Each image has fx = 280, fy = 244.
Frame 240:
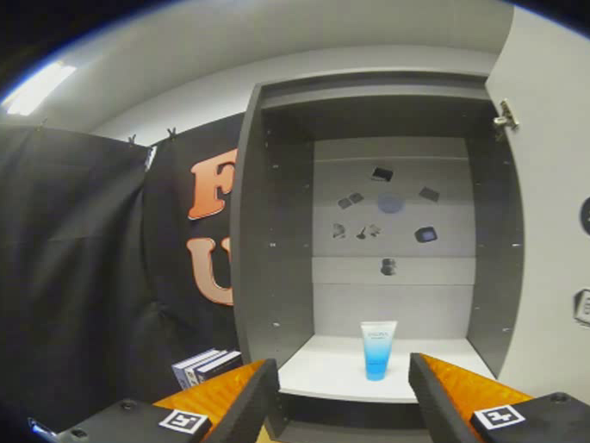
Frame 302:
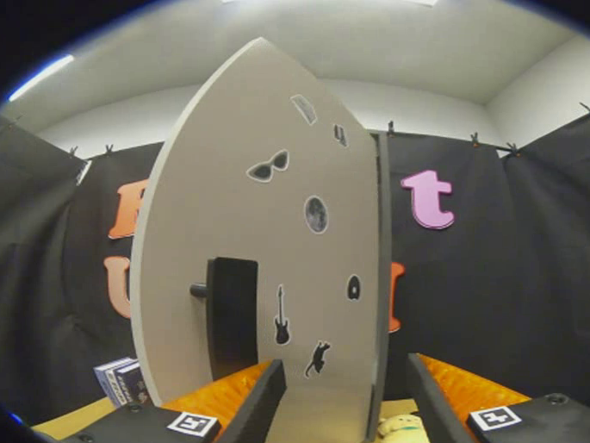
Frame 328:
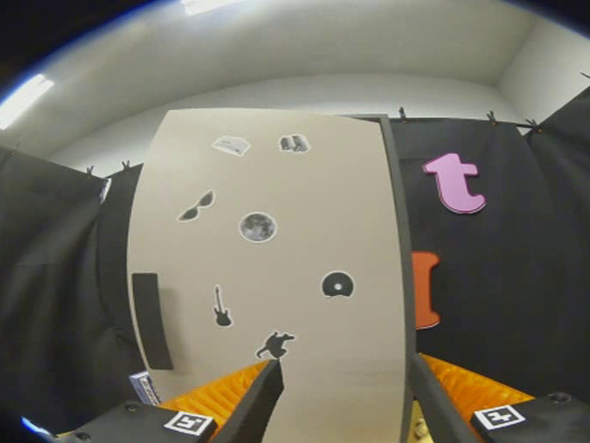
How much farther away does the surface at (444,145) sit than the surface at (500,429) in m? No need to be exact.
Seen from the camera, the surface at (444,145) lies further off than the surface at (500,429) by about 0.97 m.
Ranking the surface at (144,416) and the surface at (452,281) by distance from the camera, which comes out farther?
From the camera's viewpoint, the farther of the surface at (144,416) and the surface at (452,281) is the surface at (452,281).
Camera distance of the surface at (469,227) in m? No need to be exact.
The surface at (469,227) is at a depth of 0.89 m.
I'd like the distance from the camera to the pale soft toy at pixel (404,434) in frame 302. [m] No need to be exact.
The estimated depth of the pale soft toy at pixel (404,434) in frame 302 from the camera is 0.53 m.
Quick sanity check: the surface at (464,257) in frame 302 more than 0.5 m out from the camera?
Yes
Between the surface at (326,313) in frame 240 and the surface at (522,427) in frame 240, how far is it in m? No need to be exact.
A string stretched from the surface at (522,427) in frame 240 to the surface at (326,313) in frame 240 would measure 0.63 m.
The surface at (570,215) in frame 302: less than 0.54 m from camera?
No
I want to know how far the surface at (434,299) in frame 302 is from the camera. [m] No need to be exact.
The surface at (434,299) in frame 302 has a depth from the camera of 0.93 m.
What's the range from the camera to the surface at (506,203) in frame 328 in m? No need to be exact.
The surface at (506,203) in frame 328 is at a depth of 0.89 m.
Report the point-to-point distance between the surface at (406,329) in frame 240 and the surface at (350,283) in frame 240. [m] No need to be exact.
The segment joining the surface at (406,329) in frame 240 and the surface at (350,283) in frame 240 has a length of 0.19 m.
